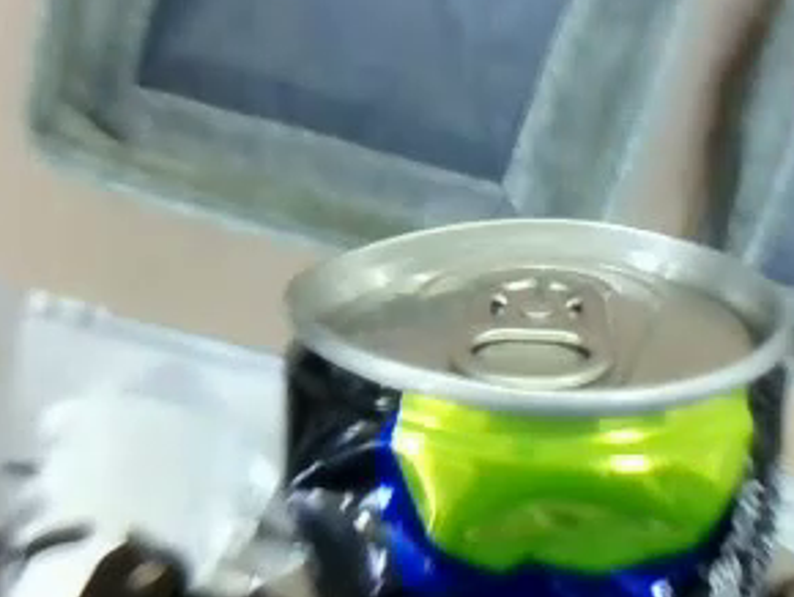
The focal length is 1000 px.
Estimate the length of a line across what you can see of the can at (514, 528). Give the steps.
True span ≈ 5.7 cm
Opposite edges: (296, 525), (775, 533)
Span in pixels = sqrt((775 - 296)^2 + (533 - 525)^2) = 479 px
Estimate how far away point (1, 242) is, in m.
0.535
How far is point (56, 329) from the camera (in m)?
0.705
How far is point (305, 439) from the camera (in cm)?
11.3
